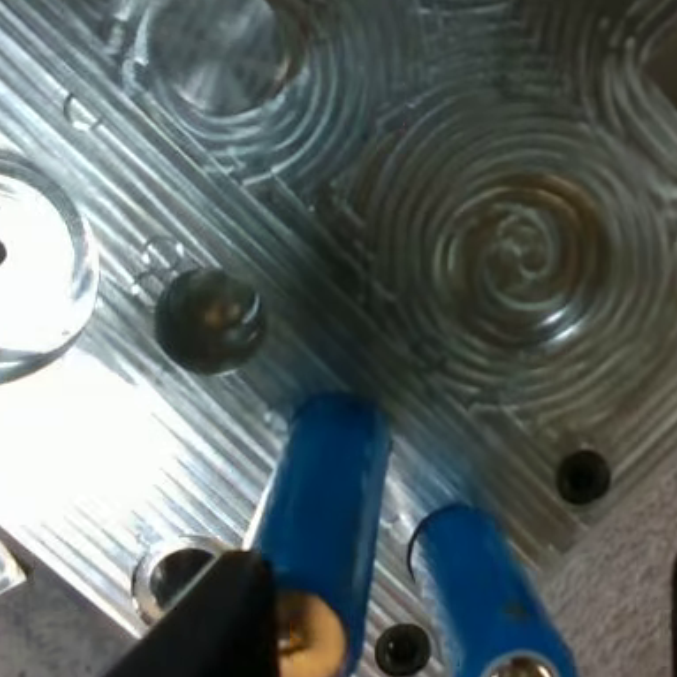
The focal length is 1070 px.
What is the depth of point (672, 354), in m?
0.20
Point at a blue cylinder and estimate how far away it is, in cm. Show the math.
Location: (511, 660)
Endpoints: (442, 634), (540, 602)
Span in the image = √((540 − 442)² + (634 − 602)²) = 103 px
Real span ≈ 1.5 cm
Depth = focal length × real span ÷ span in the image = 1070 × 1.5 ÷ 103 = 15.6 cm
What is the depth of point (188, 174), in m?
0.18
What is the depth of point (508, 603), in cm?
16.1
